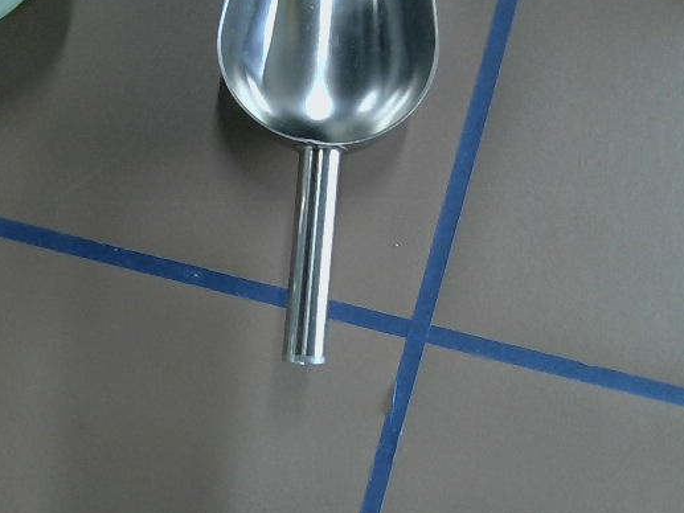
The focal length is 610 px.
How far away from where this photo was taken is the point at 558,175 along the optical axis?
32.2 cm

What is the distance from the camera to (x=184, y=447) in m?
0.318

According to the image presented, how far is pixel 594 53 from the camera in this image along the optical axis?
32.0 cm

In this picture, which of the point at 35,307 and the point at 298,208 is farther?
the point at 35,307

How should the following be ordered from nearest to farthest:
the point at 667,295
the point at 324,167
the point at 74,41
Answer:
the point at 324,167, the point at 74,41, the point at 667,295

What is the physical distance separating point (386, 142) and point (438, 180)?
3.3cm

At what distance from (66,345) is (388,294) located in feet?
0.554

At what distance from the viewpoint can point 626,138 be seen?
0.323 m

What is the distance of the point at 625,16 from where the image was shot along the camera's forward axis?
319mm

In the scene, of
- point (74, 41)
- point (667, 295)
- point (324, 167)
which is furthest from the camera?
point (667, 295)

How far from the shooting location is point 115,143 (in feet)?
1.005

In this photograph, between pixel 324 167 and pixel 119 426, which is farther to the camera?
pixel 119 426

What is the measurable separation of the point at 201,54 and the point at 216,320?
0.136 m

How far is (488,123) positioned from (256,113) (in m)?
0.124

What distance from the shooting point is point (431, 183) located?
31.8 centimetres

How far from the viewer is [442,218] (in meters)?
0.320

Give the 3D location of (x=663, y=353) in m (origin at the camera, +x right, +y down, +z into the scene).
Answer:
(0.170, 0.052, 0.332)

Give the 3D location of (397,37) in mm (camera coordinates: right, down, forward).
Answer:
(26, -102, 285)

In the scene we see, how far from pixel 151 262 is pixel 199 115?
0.079 m

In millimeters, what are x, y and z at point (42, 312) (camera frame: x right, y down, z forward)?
(-154, 29, 309)

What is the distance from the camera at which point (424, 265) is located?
320mm

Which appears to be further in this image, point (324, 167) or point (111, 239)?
point (111, 239)

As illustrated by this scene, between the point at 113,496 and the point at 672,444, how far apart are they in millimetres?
299
